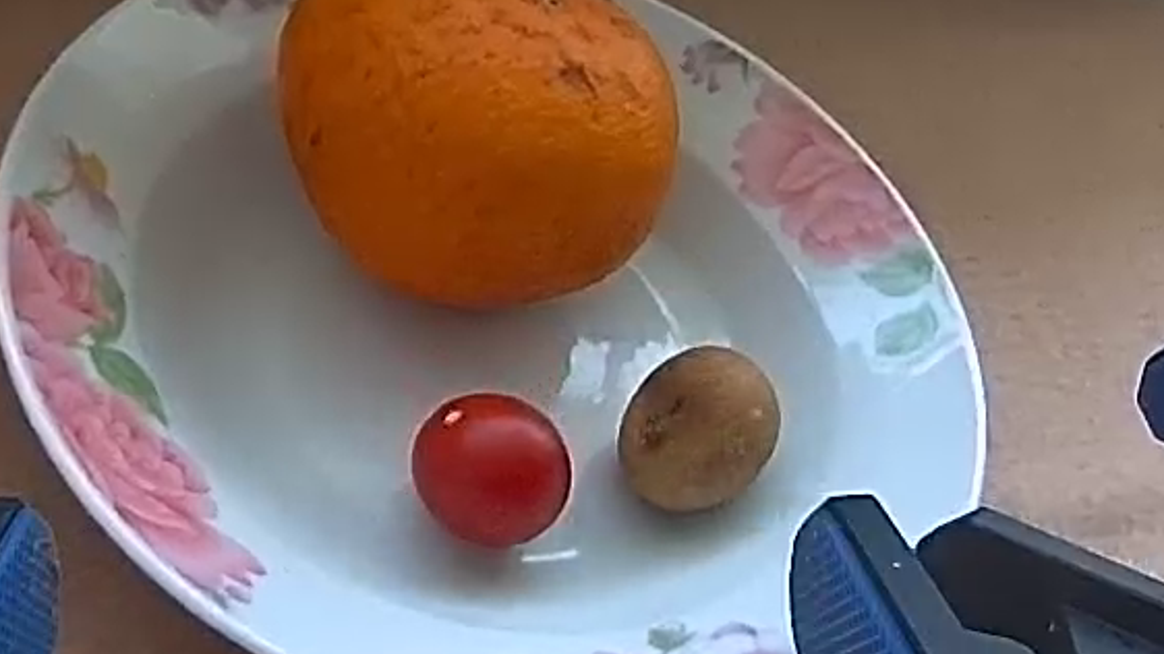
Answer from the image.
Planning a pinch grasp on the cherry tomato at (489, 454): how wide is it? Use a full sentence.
The span of the cherry tomato at (489, 454) from edge to edge is 2.5 centimeters.
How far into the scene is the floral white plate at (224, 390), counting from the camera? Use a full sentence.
In camera coordinates, the floral white plate at (224, 390) has a depth of 20.6 centimeters.
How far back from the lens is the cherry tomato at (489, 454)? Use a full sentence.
The distance between the lens and the cherry tomato at (489, 454) is 19.2 centimeters.
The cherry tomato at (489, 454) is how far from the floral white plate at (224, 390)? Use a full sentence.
Going straight from the floral white plate at (224, 390) to the cherry tomato at (489, 454) covers 4.6 centimeters.
